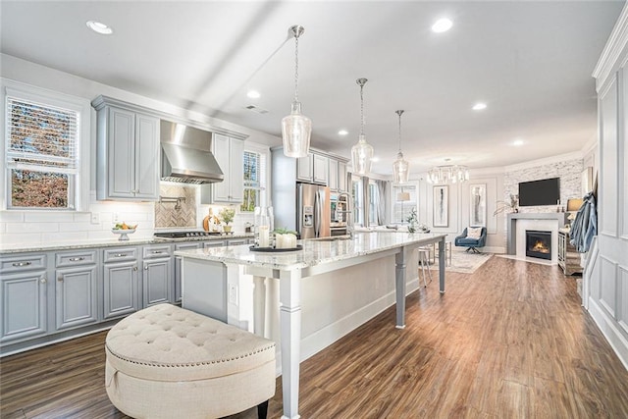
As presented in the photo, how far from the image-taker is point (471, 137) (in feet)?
19.8

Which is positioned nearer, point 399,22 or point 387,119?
point 399,22

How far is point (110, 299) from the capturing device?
126 inches

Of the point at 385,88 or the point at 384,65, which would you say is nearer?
the point at 384,65

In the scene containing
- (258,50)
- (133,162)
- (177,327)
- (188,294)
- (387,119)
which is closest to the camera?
(177,327)

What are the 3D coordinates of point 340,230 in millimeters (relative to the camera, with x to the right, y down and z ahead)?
(557, 425, 6559)

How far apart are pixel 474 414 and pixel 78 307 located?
11.0 feet

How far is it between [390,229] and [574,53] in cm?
543

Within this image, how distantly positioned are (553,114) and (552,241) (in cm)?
442

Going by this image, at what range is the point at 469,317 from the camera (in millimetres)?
3559

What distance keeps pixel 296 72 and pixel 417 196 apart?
8.90 meters

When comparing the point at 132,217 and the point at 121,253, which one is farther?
the point at 132,217

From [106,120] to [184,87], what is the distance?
0.91 meters

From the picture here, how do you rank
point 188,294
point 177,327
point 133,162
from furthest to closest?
point 133,162, point 188,294, point 177,327

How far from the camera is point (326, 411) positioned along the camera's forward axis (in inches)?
73.3

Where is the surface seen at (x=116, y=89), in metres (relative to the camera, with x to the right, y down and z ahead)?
(-2.33, -1.41, 3.74)

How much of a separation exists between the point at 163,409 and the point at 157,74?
3.15 m

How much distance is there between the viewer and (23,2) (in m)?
2.28

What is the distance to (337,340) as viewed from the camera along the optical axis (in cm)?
292

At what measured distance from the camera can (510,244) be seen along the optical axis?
9.07 metres

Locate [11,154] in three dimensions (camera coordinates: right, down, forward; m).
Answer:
(-2.85, -0.52, 2.99)

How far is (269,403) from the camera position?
194cm

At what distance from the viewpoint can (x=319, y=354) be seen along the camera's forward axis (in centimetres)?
263
